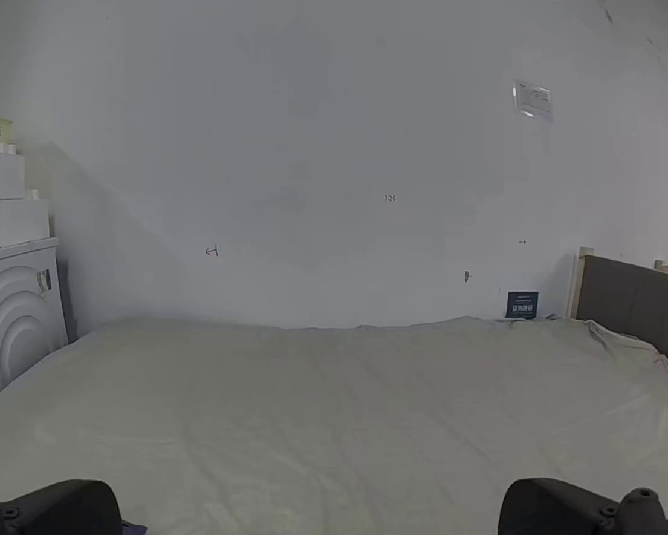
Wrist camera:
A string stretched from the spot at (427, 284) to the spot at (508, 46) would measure 1.16m.
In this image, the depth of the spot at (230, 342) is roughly 0.98m.
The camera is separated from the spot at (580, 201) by 1.37m.
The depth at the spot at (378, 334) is 1.13m.
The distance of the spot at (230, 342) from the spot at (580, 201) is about 1.64m.
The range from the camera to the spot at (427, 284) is 1.32m.
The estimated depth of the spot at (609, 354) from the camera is 0.88m.
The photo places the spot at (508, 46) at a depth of 1.23m.
